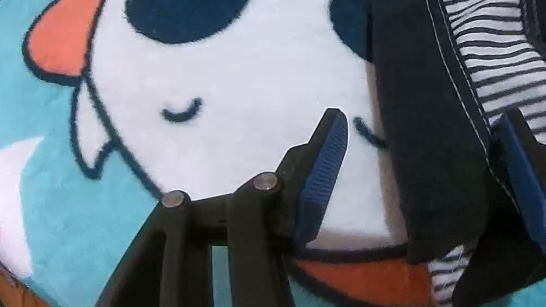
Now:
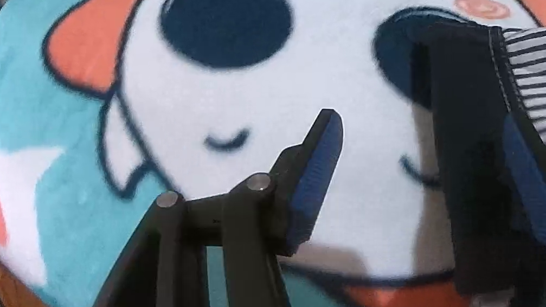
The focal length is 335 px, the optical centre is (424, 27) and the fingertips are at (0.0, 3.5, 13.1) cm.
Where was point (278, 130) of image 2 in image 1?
[232, 98]
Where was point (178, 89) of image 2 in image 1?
[141, 67]
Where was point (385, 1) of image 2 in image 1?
out of view
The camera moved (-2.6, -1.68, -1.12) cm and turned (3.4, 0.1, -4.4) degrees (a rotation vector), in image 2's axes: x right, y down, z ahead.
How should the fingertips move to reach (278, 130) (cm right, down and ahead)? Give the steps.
Match in image 1: (232, 98)
Lens distortion: too large to triangulate
Depth by eye ~ 16.0 cm
Right of the camera ~ -7.8 cm
Down from the camera ~ 5.5 cm
Offset = (right, down, depth) - fingertips = (-7.8, 5.5, 16.0) - (0.0, 3.5, 13.1) = (-7.8, 2.0, 2.9) cm
Between the fingers? no
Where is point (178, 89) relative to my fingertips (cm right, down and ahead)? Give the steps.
Match in image 1: (141, 67)
Lens distortion: too large to triangulate
Depth by eye ~ 15.3 cm
Right of the camera ~ -14.2 cm
Down from the camera ~ 3.6 cm
Offset = (right, down, depth) - fingertips = (-14.2, 3.6, 15.3) - (0.0, 3.5, 13.1) = (-14.2, 0.1, 2.2) cm
Between the fingers? no
